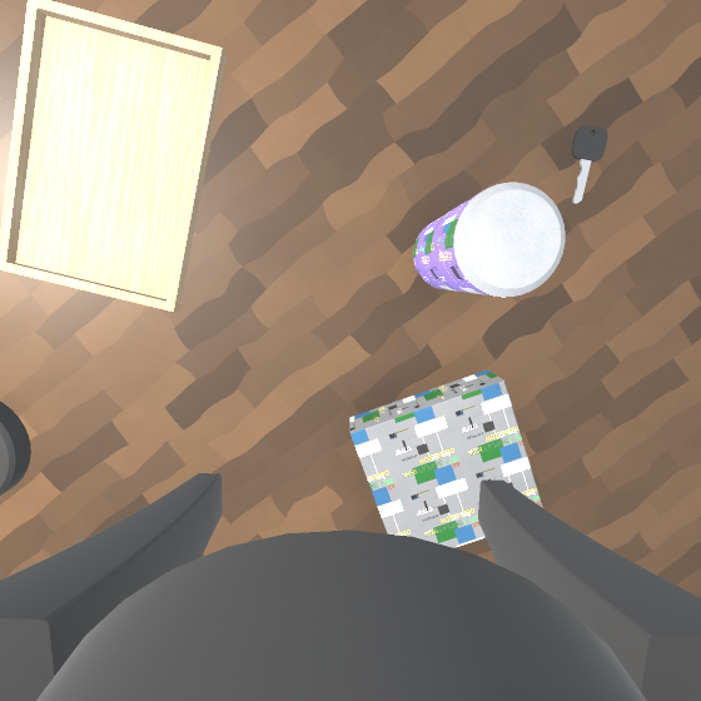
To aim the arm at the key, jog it 17.2 cm to the right and 15.7 cm up.
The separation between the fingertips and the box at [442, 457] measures 20.2 cm.
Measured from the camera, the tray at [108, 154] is 31.9 cm away.
